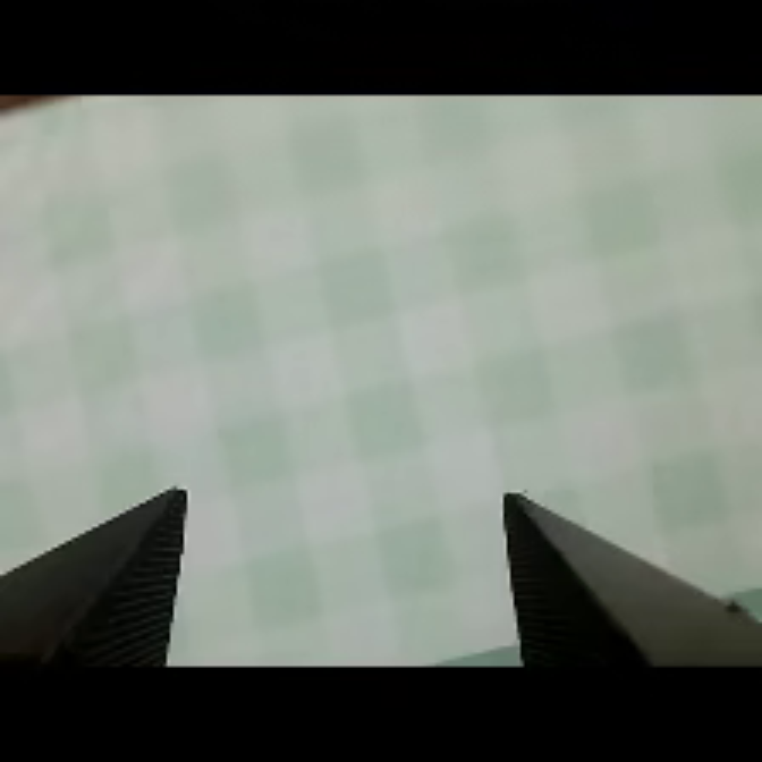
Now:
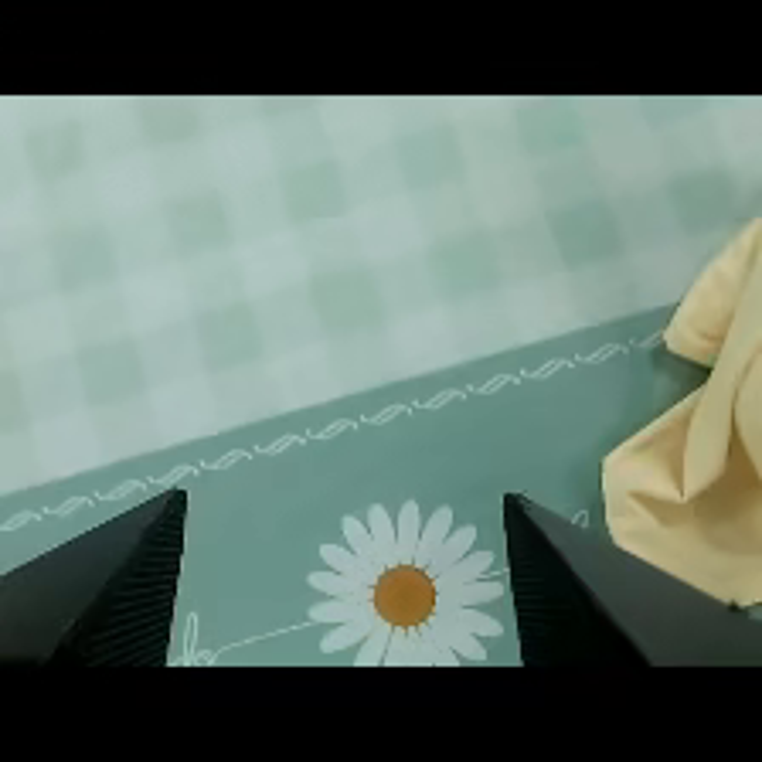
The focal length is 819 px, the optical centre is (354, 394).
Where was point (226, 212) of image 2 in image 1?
[290, 443]
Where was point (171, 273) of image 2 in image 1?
[228, 508]
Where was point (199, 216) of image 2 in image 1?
[260, 446]
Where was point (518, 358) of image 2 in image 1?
hidden
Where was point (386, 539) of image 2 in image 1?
out of view
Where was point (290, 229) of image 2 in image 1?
[359, 466]
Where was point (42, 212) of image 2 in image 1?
[95, 432]
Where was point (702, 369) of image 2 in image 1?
out of view
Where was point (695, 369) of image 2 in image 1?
out of view
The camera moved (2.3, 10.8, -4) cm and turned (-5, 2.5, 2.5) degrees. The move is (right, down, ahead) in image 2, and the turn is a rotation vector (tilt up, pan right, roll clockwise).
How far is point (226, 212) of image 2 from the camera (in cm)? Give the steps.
In image 1: (290, 443)
Lens distortion: small
Without the rotation = (290, 443) rotated by (5, -2.5, -2.5) degrees = (255, 375)
Shift in y = 375 − 212 = 163 px
Pixels from centre = 375 − 394 = -19 px
Depth = (focal length × move down − pixels from centre × move ahead) / shift = (819 × 10.8 − (-19) × (-4)) / 163 = (8845.2 − 76) / 163 = 8769.2 / 163 = 53.8 cm
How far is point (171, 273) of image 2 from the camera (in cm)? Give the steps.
In image 1: (228, 508)
Lens distortion: small
Without the rotation = (228, 508) rotated by (5, -2.5, -2.5) degrees = (196, 443)
Shift in y = 443 − 273 = 170 px
Pixels from centre = 443 − 394 = 49 px
Depth = (focal length × move down − pixels from centre × move ahead) / shift = (819 × 10.8 − 49 × (-4)) / 170 = (8845.2 − (-196)) / 170 = 9041.2 / 170 = 53.2 cm
